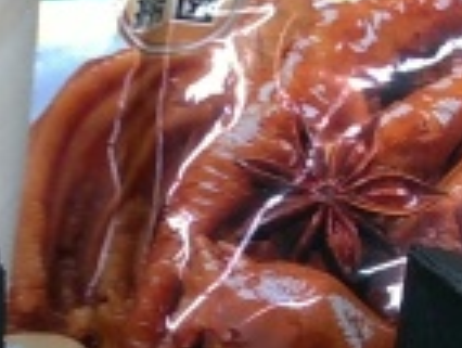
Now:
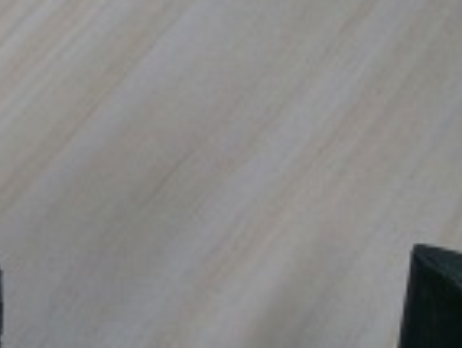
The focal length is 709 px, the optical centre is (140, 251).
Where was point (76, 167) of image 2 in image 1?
out of view
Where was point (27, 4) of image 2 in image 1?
out of view
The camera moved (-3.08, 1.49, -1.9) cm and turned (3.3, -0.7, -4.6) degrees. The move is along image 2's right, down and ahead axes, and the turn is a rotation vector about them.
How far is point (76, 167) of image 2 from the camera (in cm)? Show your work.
Same point in image 1: out of view, so can't triangulate
Depth ≈ 16.3 cm
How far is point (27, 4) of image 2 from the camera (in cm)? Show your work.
Same point in image 1: out of view, so can't triangulate
Depth ≈ 18.6 cm
